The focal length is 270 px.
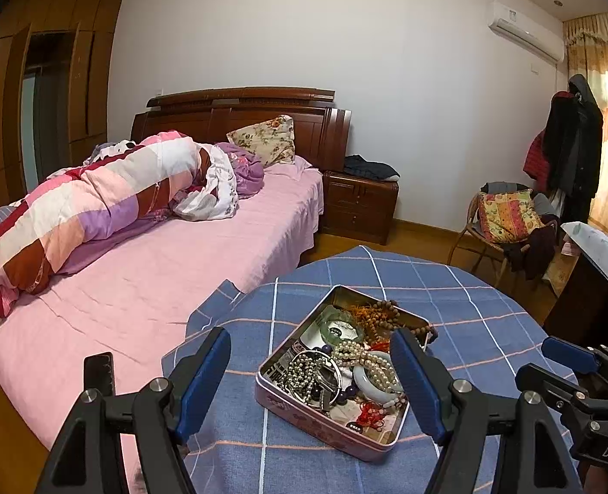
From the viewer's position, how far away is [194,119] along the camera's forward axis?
1929 millimetres

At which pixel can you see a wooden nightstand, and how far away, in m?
(360,206), 1.849 m

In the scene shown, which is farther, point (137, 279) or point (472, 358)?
point (137, 279)

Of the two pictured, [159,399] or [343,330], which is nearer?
[159,399]

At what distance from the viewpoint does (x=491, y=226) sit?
1294 millimetres

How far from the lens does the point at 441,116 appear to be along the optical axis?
176.0 cm

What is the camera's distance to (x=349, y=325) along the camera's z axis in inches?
14.61

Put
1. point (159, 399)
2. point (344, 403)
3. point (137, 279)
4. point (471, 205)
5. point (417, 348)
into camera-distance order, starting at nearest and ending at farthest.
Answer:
point (159, 399), point (417, 348), point (344, 403), point (137, 279), point (471, 205)

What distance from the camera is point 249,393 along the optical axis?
9.91 inches

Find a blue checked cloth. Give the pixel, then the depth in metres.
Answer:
[458, 300], 0.433 metres

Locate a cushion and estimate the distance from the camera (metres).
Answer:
(507, 218), 1.243 metres

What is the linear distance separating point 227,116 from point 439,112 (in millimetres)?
1701

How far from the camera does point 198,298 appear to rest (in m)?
0.595

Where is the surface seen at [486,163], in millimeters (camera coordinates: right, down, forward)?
(1580, -751, 1833)

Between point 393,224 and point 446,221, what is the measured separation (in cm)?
51.0

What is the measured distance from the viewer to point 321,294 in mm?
416

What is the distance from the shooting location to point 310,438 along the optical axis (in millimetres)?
212

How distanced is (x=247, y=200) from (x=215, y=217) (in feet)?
0.872

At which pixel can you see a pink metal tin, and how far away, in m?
(311, 423), 0.206 m

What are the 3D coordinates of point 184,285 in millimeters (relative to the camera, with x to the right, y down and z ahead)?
(-308, 95, 629)

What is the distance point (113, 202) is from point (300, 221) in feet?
2.720

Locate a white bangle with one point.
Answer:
(369, 385)

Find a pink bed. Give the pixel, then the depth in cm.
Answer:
(134, 275), 63.5 cm
